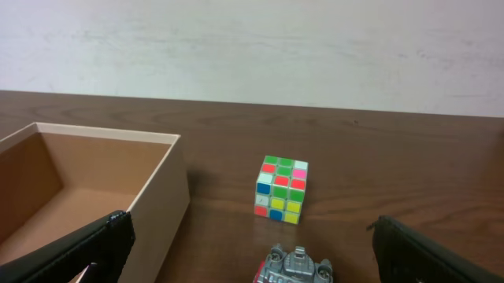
> right shift needed to reach the colour cube? Yes or no?
yes
> What's the approach distance from the fingertips to the colour cube? No need to be exact.
approx. 0.16 m
